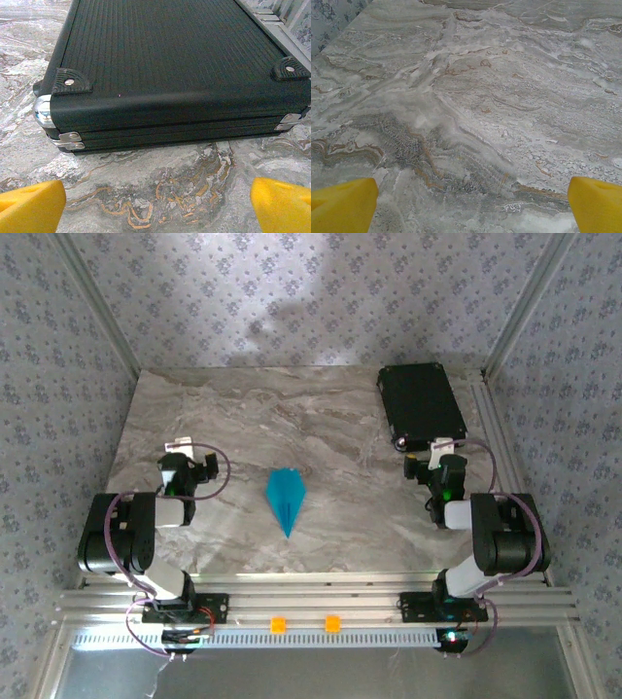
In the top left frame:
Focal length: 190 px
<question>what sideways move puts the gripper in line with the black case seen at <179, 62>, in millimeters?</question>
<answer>Right 17mm</answer>
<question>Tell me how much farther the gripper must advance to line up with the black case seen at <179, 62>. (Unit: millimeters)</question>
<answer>79mm</answer>
